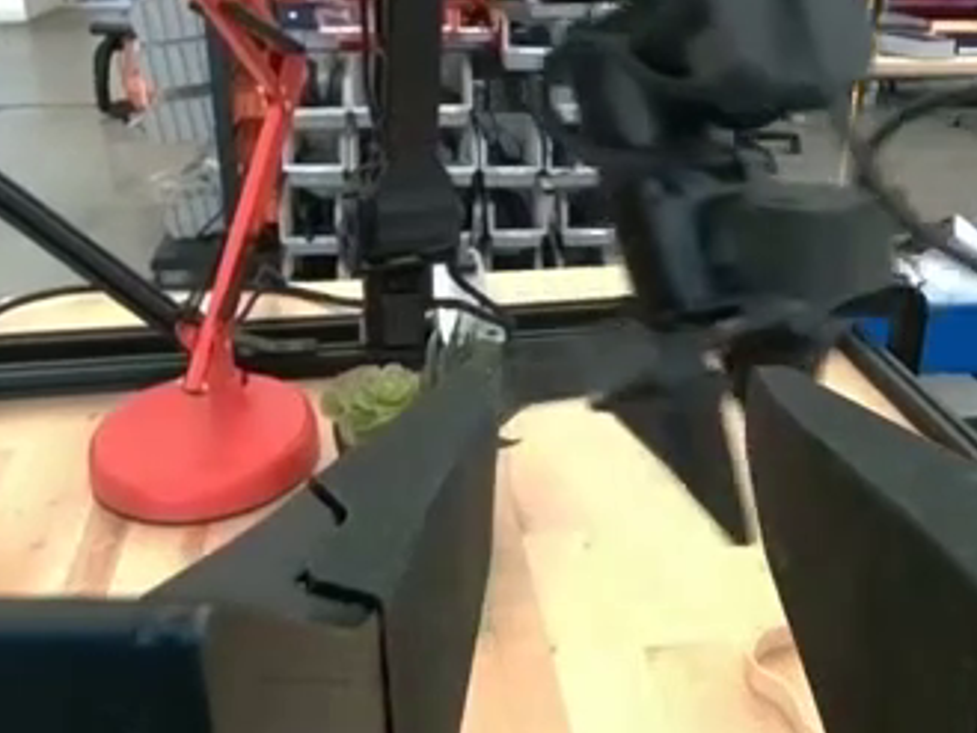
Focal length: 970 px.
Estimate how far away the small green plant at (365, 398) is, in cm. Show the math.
Real span ≈ 5.5 cm
Opposite edges: (333, 421), (408, 368)
Span in pixels = √((408 − 333)² + (421 − 368)²) = 92 px
Depth = focal length × real span / span in pixels = 970 × 5.5 / 92 = 58.0 cm
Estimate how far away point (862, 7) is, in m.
0.315
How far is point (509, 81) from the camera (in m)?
2.386
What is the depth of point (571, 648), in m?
0.494
